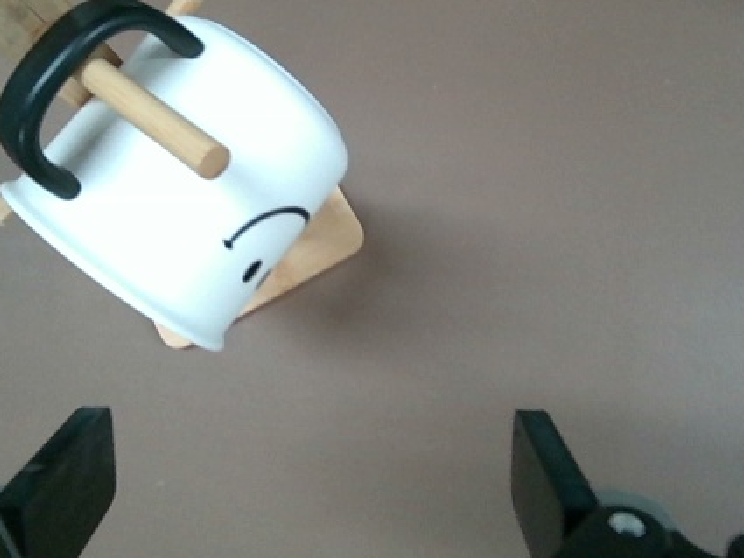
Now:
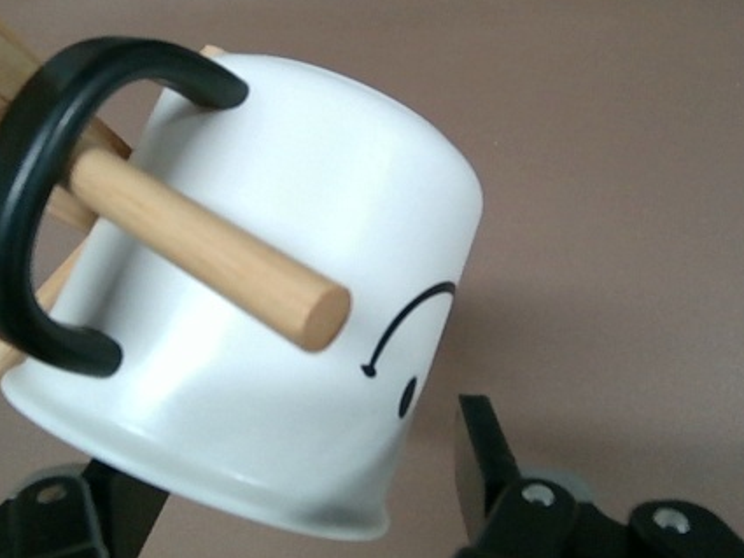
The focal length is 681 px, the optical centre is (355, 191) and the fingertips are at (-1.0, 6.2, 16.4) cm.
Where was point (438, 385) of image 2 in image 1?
[338, 292]
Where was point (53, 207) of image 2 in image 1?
[64, 89]
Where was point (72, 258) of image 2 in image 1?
[65, 122]
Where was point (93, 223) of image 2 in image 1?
[86, 101]
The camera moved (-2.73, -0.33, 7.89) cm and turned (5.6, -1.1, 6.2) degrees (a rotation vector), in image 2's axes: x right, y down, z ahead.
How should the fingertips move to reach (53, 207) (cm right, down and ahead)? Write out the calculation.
Same point in image 1: (64, 89)
Lens distortion: small, but the shift is too small to rely on once the turn is undone
Depth ≈ 14.5 cm
Right of the camera = (x - centre x) · depth / focal length = (53 - 355) · 14.5 / 681 = -6.4 cm
Down from the camera = (y - centre y) · depth / focal length = (207 - 191) · 14.5 / 681 = 0.3 cm
Offset = (right, down, depth) - fingertips = (-6.4, 0.3, 14.5) - (-1.0, 6.2, 16.4) = (-5.4, -5.9, -1.9) cm
Is that point where the fingertips would close? no
